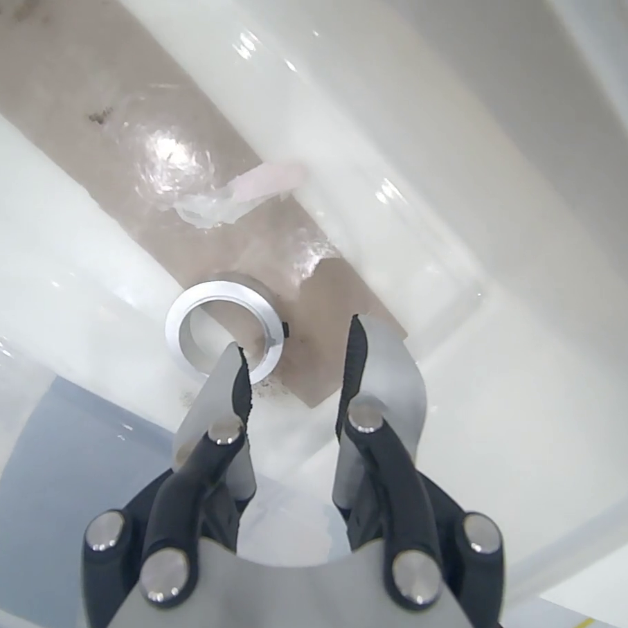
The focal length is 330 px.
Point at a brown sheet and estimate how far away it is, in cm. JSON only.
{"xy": [29, 91], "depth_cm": 10.9}
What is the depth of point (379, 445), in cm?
8.0
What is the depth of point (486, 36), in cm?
10.6
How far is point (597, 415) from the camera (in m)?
0.180
